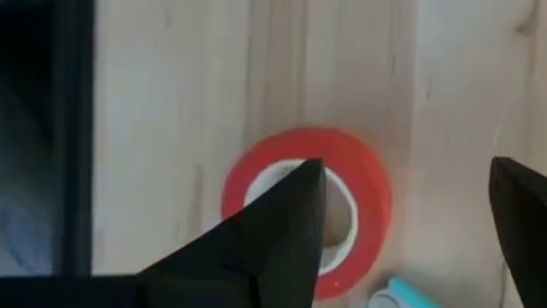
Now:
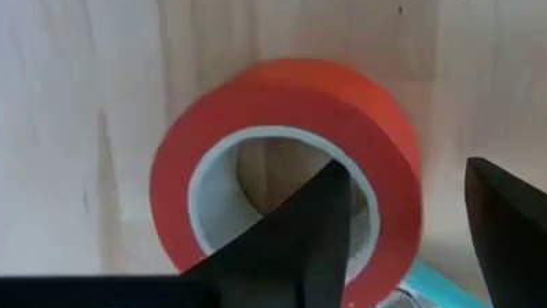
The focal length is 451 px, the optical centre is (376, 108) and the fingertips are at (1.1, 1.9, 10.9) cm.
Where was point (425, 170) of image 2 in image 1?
[397, 208]
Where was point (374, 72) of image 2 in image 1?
[370, 143]
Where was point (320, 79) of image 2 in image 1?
[339, 137]
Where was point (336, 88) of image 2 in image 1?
[347, 144]
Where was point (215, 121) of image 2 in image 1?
[267, 154]
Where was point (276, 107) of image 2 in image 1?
[306, 148]
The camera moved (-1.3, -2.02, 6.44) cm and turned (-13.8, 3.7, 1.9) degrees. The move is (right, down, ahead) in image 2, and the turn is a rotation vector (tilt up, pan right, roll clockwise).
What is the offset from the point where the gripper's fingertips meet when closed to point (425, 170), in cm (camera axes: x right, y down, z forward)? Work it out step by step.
In image 1: (397, 208)
Lens distortion: small
Without the rotation = (397, 208) rotated by (13.8, -3.7, -1.9) degrees = (369, 97)
Disparity in y = 97 − 170 = -73 px
Pixels from centre = 97 − 108 = -11 px
Depth = (focal length × move down − pixels from centre × move ahead) / disparity = (451 × (-2.02) − (-11) × 6.44) / (-73) = (-911.02 − (-70.84)) / (-73) = -840.18 / (-73) = 11.5 cm
Right of the camera = (x − centre x) × depth / focal length = (425 − 376) × 11.5 / 451 = 1.2 cm
Down from the camera = (y − centre y) × depth / focal length = (170 − 108) × 11.5 / 451 = 1.6 cm
From the fingertips = (right, down, depth) − fingertips = (1.2, 1.6, 11.5) − (1.1, 1.9, 10.9) = (0.1, -0.3, 0.6) cm
Between the fingers? maybe
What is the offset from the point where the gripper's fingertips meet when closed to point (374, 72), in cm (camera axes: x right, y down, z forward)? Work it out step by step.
In image 1: (370, 143)
Lens distortion: small
Without the rotation = (370, 143) rotated by (13.8, -3.7, -1.9) degrees = (340, 34)
Disparity in y = 34 − 72 = -38 px
Pixels from centre = 34 − 108 = -74 px
Depth = (focal length × move down − pixels from centre × move ahead) / disparity = (451 × (-2.02) − (-74) × 6.44) / (-38) = (-911.02 − (-476.56)) / (-38) = -434.46 / (-38) = 11.4 cm
Right of the camera = (x − centre x) × depth / focal length = (374 − 376) × 11.4 / 451 = -0.1 cm
Down from the camera = (y − centre y) × depth / focal length = (72 − 108) × 11.4 / 451 = -0.9 cm
From the fingertips = (right, down, depth) − fingertips = (-0.1, -0.9, 11.4) − (1.1, 1.9, 10.9) = (-1.2, -2.8, 0.5) cm
Between the fingers? no
